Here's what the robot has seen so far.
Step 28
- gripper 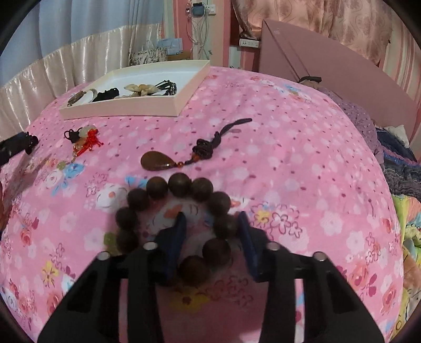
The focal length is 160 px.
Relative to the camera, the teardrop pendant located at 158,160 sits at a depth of 16 cm.
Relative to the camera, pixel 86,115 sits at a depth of 24 cm.
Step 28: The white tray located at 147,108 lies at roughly 22 cm from the camera.
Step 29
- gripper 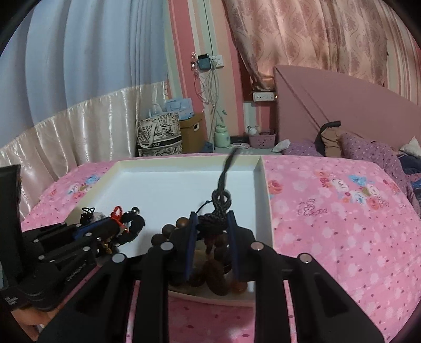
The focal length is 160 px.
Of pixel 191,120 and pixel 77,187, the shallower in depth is pixel 77,187.
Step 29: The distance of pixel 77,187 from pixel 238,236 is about 44 cm.
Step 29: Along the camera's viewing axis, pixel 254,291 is 13 cm out.
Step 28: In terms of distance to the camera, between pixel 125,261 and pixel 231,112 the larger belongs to pixel 231,112.
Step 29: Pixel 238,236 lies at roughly 9 cm from the camera.
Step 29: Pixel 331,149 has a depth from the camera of 76 cm.
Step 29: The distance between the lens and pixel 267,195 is 20 cm.
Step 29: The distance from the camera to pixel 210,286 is 12 cm.
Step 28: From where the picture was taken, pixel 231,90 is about 27 cm away.
